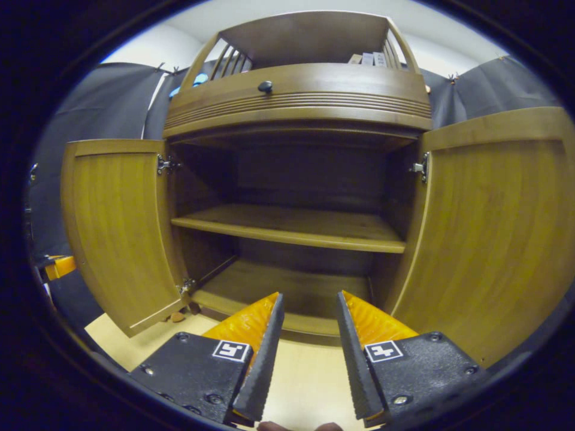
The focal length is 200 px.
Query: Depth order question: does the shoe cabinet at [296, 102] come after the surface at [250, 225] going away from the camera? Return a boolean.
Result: false
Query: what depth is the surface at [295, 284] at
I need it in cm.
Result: 60.2 cm
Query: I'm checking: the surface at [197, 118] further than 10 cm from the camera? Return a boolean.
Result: true
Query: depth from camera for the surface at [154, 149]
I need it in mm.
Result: 334 mm
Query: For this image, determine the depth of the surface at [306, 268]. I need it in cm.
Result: 68.8 cm
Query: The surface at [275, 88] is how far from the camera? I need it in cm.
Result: 27.3 cm
